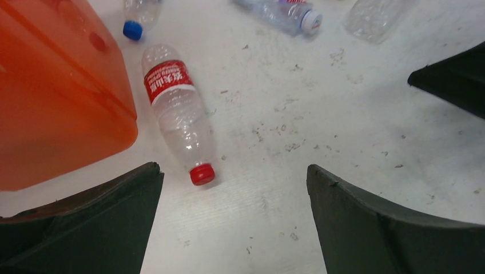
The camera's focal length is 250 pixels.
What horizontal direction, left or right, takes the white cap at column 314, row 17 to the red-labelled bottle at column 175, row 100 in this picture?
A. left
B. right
A
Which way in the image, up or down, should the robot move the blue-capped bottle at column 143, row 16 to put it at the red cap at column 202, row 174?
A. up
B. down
B
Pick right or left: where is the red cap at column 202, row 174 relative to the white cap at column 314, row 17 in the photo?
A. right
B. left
B
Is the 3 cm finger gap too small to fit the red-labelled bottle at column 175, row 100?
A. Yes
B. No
A
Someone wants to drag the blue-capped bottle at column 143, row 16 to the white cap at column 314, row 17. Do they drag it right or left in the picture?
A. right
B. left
A
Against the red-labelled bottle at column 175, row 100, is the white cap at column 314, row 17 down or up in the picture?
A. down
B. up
B
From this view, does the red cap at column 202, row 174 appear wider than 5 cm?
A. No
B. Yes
A
